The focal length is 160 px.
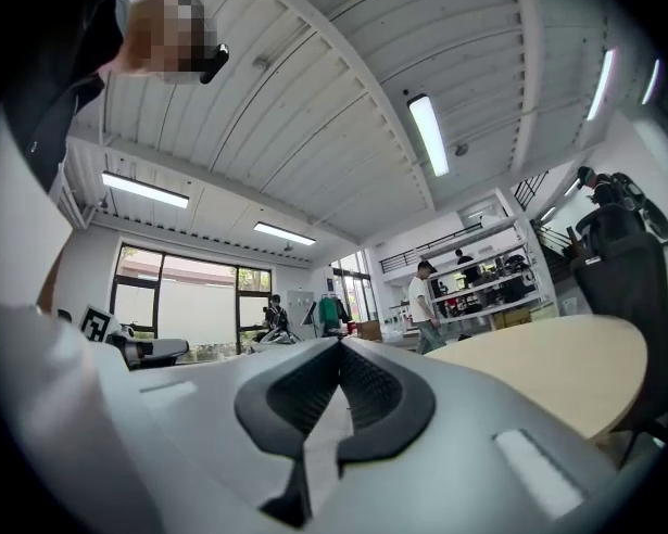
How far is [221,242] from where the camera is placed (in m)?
3.138

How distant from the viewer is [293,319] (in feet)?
11.736

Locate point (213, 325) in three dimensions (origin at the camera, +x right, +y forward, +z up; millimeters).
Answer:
(-2494, 2911, -1225)

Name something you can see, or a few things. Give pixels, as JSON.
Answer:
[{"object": "table", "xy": [554, 365]}]

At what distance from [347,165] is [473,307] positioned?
117.05 inches

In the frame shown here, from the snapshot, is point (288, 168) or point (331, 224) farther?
point (331, 224)

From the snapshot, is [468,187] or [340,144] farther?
[468,187]

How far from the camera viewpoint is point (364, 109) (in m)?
1.179

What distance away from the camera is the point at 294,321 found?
3577 mm

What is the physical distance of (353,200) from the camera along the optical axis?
2580 millimetres

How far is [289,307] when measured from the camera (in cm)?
358.3

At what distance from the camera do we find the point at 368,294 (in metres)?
5.299

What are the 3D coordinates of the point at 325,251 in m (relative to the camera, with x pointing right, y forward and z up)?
(-0.242, 4.509, 0.437)

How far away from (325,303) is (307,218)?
2781mm

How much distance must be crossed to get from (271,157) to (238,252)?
2484 mm

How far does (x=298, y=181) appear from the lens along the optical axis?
204.2 cm

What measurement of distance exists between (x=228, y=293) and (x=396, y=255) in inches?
195.75

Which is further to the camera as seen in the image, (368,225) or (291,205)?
(368,225)
